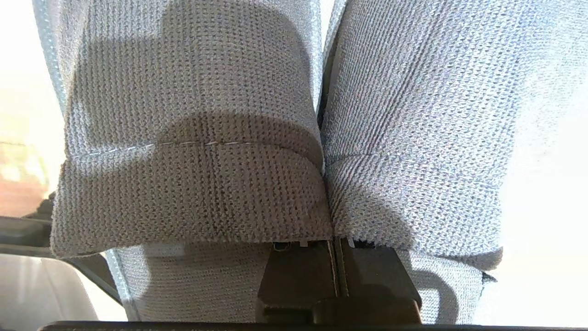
Q1. How much distance separates the camera from the spot at pixel (35, 170)?
A: 0.286m
B: 0.092m
C: 0.503m
D: 0.162m
A1. C: 0.503m

Q2. Which one is closer up, the spot at pixel (59, 292) or the spot at pixel (26, 66)?
A: the spot at pixel (26, 66)
B: the spot at pixel (59, 292)
A2. B: the spot at pixel (59, 292)

Q3. Could you check if the spot at pixel (40, 107) is closer to the camera than 0.3m?
A: Yes
B: No
A3. B: No

Q4. how far away is the spot at pixel (49, 294) from the camera in this shot
A: 0.445m
B: 0.277m
C: 0.716m
A4. B: 0.277m

